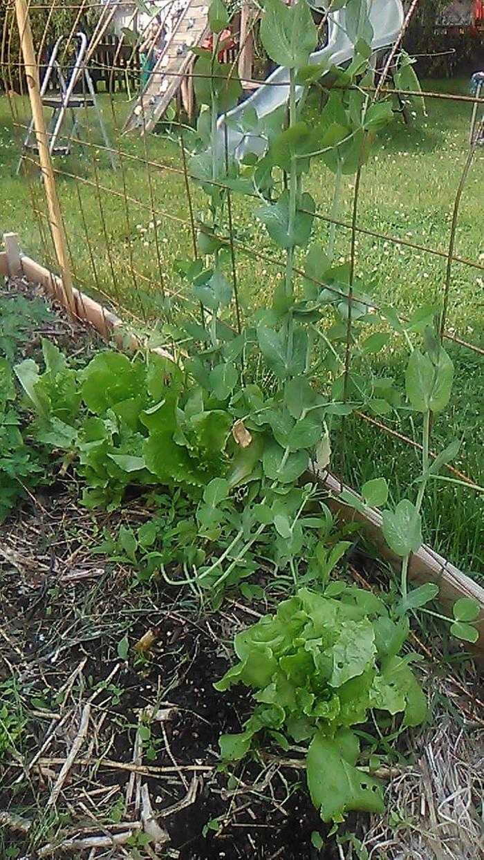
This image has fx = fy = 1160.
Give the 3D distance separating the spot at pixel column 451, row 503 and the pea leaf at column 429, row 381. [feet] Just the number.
1.4
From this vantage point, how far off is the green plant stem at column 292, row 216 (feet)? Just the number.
4.3
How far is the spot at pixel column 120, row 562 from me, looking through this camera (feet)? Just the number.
5.1
